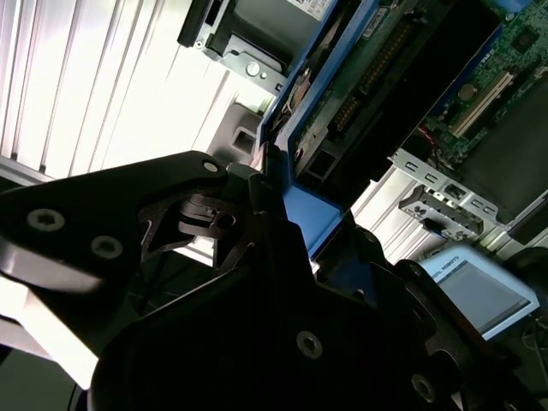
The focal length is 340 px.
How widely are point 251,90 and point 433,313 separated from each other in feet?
1.20

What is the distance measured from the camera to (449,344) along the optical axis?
10.2 cm

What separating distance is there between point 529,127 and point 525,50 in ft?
0.28

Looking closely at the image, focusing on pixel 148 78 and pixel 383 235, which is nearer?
pixel 148 78

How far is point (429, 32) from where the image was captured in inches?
4.13

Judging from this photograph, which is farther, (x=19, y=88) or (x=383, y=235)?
(x=383, y=235)

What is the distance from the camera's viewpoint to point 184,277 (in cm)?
164.6

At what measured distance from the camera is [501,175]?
370mm

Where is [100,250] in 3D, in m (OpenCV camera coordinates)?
(-0.035, 0.009, 0.067)

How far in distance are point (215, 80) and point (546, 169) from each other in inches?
14.29

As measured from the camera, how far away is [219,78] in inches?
16.30

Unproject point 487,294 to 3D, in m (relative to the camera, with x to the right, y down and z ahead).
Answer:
(0.356, 0.151, 0.556)

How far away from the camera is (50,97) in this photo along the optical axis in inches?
17.01

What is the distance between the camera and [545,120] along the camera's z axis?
354mm

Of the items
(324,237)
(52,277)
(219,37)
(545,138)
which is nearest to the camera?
(52,277)

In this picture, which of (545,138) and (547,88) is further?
(547,88)

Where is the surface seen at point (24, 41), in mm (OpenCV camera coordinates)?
(-295, -193, 398)

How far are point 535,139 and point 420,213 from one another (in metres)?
0.14

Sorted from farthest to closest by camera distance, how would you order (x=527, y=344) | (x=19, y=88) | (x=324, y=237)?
(x=527, y=344), (x=19, y=88), (x=324, y=237)

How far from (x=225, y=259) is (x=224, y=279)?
2.7 cm

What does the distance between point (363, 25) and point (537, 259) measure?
0.58m

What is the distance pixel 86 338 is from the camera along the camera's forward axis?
0.06 m

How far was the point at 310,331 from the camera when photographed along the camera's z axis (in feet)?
0.23
